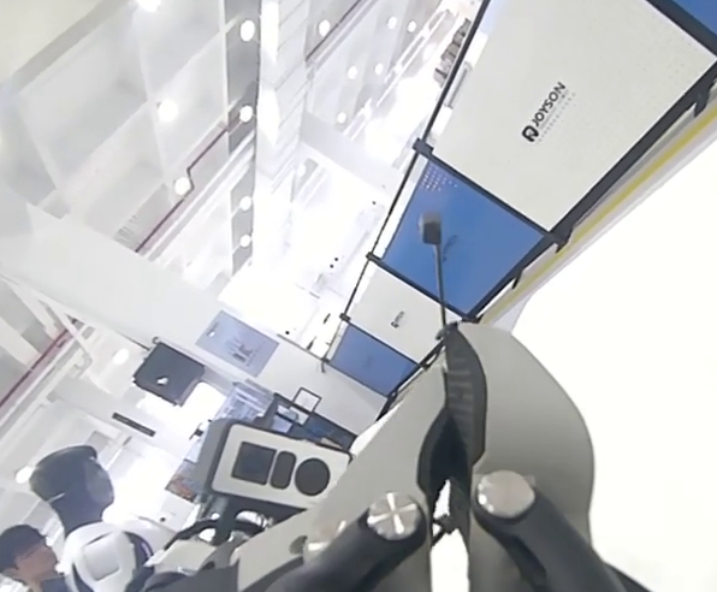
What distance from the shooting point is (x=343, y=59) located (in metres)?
5.854

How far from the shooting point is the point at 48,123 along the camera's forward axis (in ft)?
13.722

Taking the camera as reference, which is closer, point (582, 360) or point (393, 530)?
point (393, 530)

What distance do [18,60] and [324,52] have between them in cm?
300.1

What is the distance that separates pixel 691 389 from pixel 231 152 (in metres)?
5.649

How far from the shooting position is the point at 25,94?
3.945m

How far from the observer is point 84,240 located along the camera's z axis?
3.954 meters

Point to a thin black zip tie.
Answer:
[437,266]

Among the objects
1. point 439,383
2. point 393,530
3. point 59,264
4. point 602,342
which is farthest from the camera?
point 59,264

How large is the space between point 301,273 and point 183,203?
3.929ft

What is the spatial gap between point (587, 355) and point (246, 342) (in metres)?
3.626

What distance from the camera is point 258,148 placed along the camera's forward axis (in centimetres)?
582.4

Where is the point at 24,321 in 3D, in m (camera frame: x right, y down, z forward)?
(-2.356, 0.256, 4.740)

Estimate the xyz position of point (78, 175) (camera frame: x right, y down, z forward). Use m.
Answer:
(-1.881, -0.805, 4.604)

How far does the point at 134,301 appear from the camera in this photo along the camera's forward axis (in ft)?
12.781

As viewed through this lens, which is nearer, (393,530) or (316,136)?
(393,530)

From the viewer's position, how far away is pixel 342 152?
5.901 meters

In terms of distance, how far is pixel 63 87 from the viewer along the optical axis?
4136 millimetres
